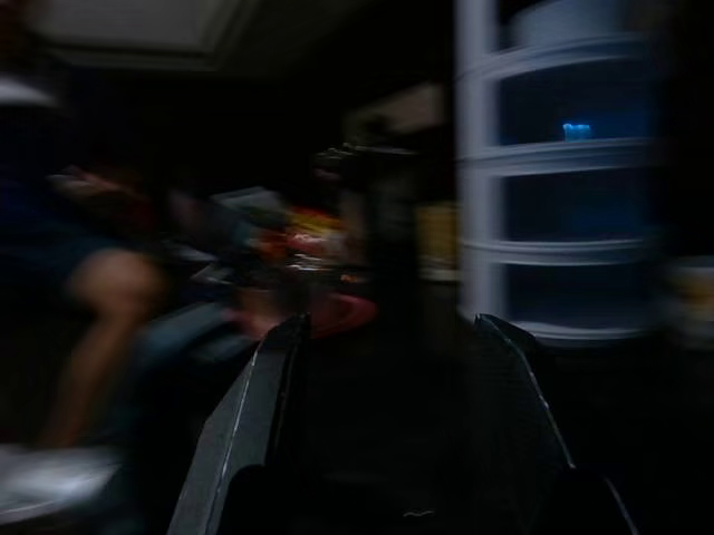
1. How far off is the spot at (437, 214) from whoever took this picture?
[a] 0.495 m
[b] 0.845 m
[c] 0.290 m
[b]
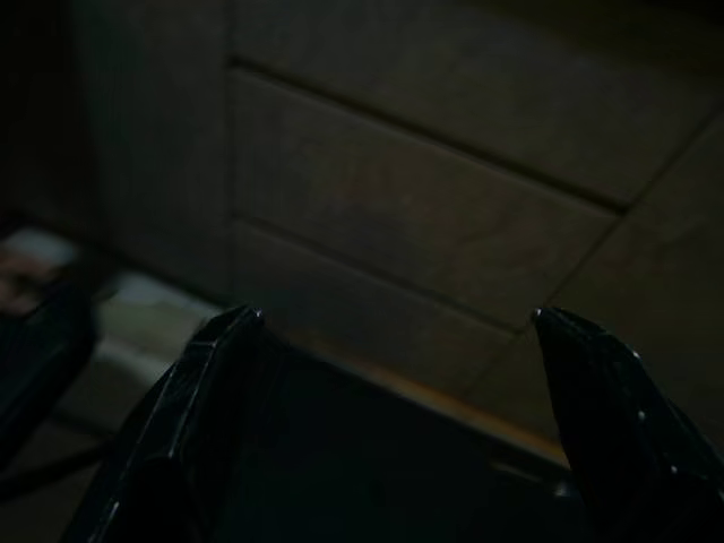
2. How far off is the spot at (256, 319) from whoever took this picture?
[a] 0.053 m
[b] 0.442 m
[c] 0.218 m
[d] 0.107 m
[d]
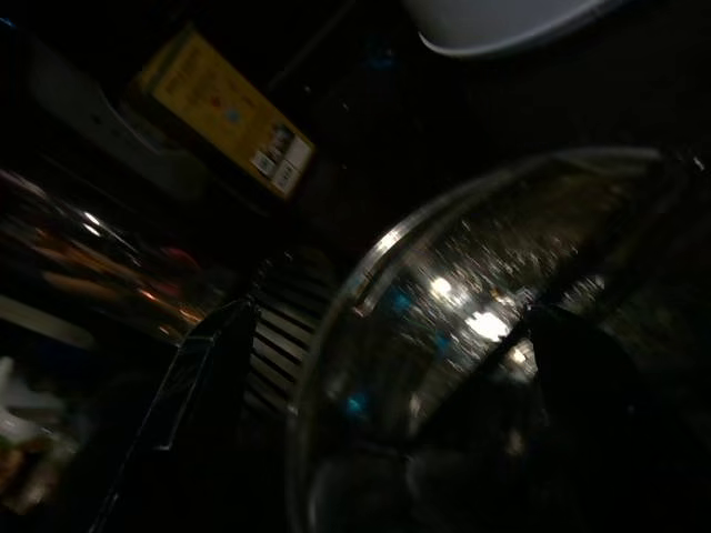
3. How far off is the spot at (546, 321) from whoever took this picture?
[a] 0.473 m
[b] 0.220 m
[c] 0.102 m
[c]
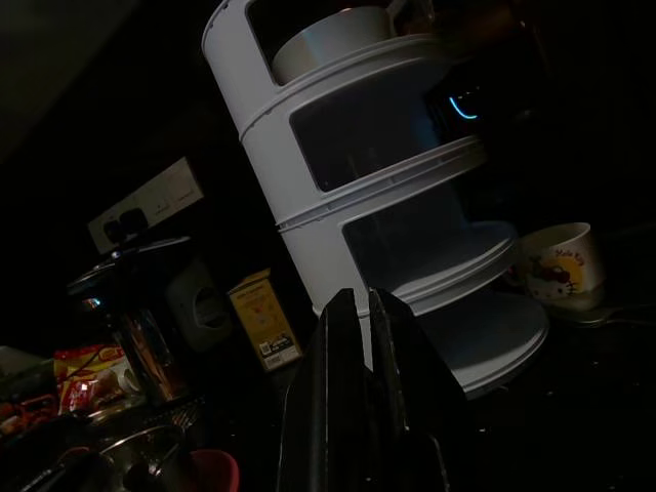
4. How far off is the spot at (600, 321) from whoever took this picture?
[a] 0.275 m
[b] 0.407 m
[b]
